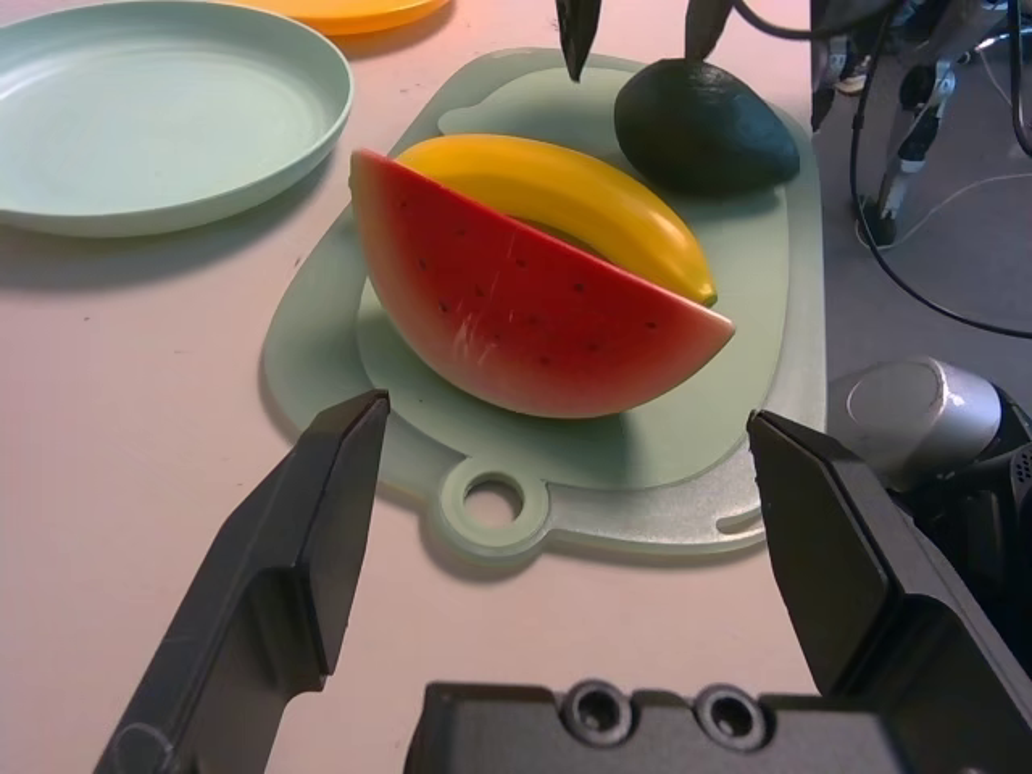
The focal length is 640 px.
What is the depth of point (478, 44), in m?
0.389
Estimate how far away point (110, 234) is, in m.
0.238
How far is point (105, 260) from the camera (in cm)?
24.6
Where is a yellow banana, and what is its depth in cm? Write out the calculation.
Location: (553, 186)
Edges: (443, 137), (704, 257)
Size in the image = √((704 - 443)² + (257 - 137)²) = 287 px
Actual size ≈ 12.1 cm
Depth = focal length · actual size / size in the image = 640 · 12.1 / 287 = 27.0 cm
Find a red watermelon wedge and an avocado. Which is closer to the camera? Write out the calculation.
Red watermelon wedge: at (536, 326), depth ≈ 18.6 cm
Avocado: at (697, 129), depth ≈ 28.9 cm
Depths: 18.6 < 28.9
Answer: red watermelon wedge
